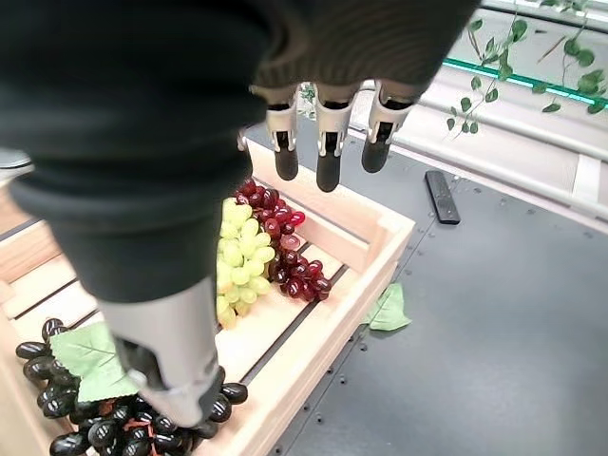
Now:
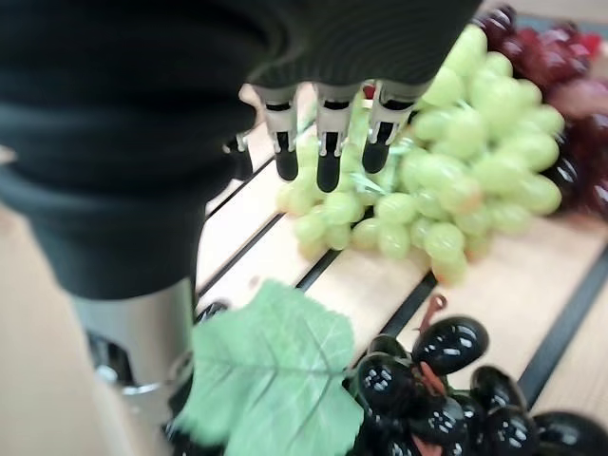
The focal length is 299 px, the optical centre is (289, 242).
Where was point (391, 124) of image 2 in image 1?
on the gripper
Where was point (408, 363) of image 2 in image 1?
hidden
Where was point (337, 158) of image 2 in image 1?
on the gripper
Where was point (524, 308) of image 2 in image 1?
[259, 340]
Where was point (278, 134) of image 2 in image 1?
on the gripper
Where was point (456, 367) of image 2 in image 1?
hidden
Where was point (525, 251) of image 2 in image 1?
[268, 311]
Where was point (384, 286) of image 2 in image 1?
hidden
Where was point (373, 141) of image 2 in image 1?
on the gripper
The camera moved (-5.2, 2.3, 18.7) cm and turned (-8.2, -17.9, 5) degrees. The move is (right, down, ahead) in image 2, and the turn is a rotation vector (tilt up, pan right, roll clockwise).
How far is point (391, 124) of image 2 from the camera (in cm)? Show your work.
In image 1: it moves with the camera, so can't triangulate
Depth ≈ 12.8 cm
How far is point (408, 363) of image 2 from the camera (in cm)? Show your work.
In image 1: hidden, so can't triangulate
Depth ≈ 11.6 cm
